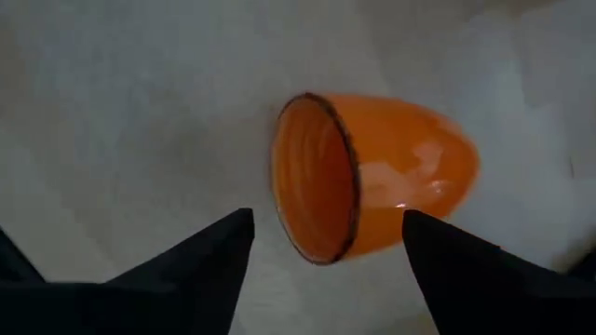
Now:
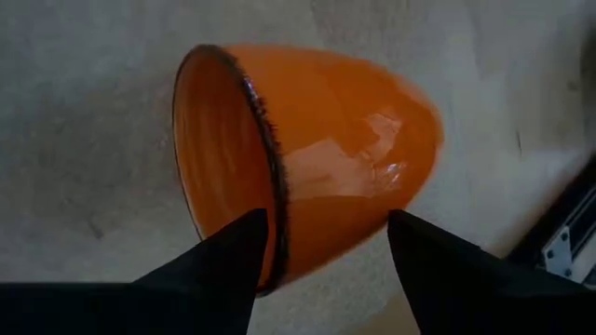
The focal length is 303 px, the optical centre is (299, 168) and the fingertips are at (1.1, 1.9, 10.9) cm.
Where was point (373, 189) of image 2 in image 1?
[419, 202]
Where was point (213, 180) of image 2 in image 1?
[296, 189]
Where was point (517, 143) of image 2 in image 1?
[570, 171]
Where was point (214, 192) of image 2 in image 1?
[296, 197]
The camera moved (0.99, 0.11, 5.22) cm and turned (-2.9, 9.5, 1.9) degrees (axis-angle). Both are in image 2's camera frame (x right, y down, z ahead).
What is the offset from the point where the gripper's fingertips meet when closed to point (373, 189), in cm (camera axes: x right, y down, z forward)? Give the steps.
In image 1: (419, 202)
Lens distortion: small
Corrected for the turn = (419, 202) rotated by (2.9, -9.5, -1.9) degrees = (364, 182)
Shift in x = 364 − 373 = -9 px, too small to triangulate
Depth by eye ≈ 9.5 cm
Right of the camera = (x − centre x) × depth / focal length = (373 − 299) × 9.5 / 303 = 2.3 cm
Down from the camera = (y − centre y) × depth / focal length = (189 − 168) × 9.5 / 303 = 0.7 cm
From the fingertips = (right, down, depth) − fingertips = (2.3, 0.7, 9.5) − (1.1, 1.9, 10.9) = (1.2, -1.2, -1.4) cm
Would the fingertips close on that exact spot? maybe
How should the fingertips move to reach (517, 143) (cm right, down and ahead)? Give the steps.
In image 1: (570, 171)
Lens distortion: small
Corrected for the turn = (570, 171) rotated by (2.9, -9.5, -1.9) degrees = (491, 149)
Shift in x = 491 − 517 = -26 px
Pixels from centre = 491 − 299 = 192 px
Depth = (focal length × move right − pixels from centre × move ahead) / shift = (303 × 0.99 − 192 × 5.22) / (-26) = (299.97 − 1002.24) / (-26) = -702.27 / (-26) = 27.0 cm
Right of the camera ≈ 19.7 cm
Down from the camera ≈ -2.3 cm
From the fingertips = (right, down, depth) − fingertips = (19.7, -2.3, 27.0) − (1.1, 1.9, 10.9) = (18.6, -4.2, 16.1) cm
Would the fingertips close on that exact spot? no
